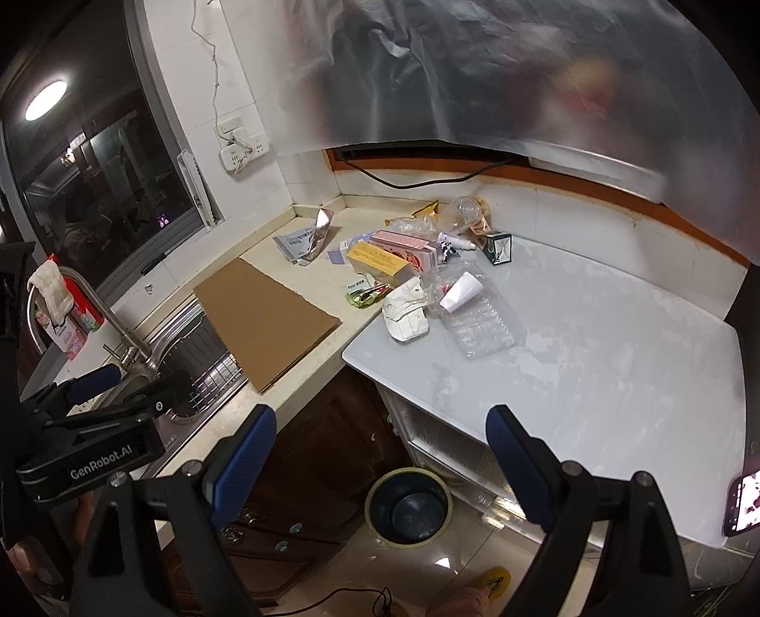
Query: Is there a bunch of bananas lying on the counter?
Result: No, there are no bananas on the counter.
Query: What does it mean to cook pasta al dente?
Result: Cooked but still firm to the bite
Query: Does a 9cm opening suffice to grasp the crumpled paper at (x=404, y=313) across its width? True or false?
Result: true
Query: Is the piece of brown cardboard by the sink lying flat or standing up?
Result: The brown cardboard is lying flat.
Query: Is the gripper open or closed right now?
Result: The gripper is open, with its jaws spread wide apart.
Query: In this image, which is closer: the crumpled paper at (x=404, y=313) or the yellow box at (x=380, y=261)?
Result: the crumpled paper
